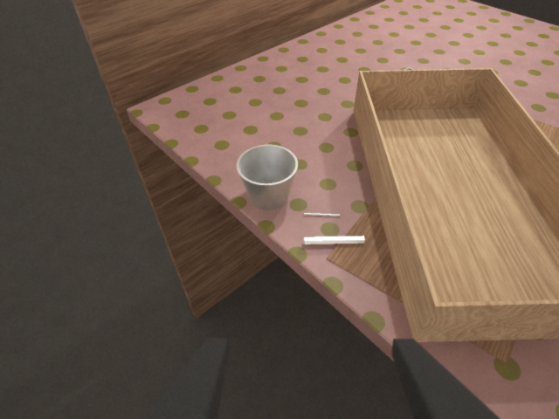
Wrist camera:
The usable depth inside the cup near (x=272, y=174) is 2.1 inches.
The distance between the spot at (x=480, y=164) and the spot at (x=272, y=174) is 11.7 inches.
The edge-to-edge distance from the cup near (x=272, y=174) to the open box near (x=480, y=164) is 4.1 inches.
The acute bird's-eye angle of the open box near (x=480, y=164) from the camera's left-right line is 89 deg.
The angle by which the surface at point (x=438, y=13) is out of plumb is 90 deg.
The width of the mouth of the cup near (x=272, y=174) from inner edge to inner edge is 2.8 inches.
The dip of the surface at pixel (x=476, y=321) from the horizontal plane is 90 deg.
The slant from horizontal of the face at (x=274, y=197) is 78 deg.
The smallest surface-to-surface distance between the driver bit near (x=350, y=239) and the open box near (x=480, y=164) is 1.1 inches.
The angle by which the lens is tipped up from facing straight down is 42 deg.
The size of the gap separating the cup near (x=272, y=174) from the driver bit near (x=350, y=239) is 2.3 inches.
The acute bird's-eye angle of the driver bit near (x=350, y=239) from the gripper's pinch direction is 1 deg.
